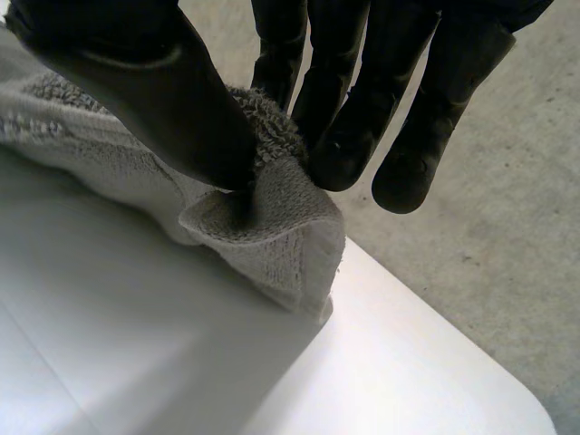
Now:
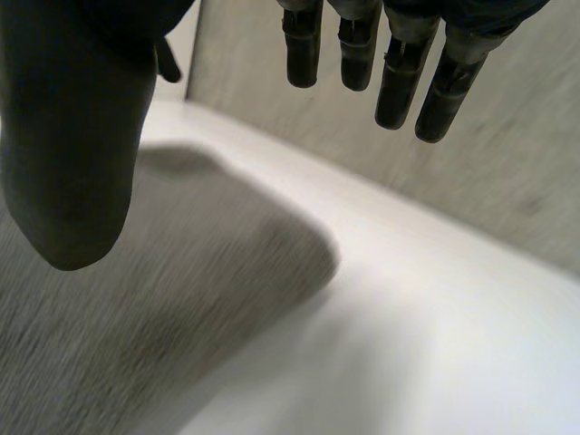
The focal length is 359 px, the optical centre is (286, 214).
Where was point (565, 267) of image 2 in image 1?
[372, 252]
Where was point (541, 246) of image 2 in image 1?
[361, 234]
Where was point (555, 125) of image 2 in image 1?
[388, 144]
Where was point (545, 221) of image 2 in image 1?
[367, 215]
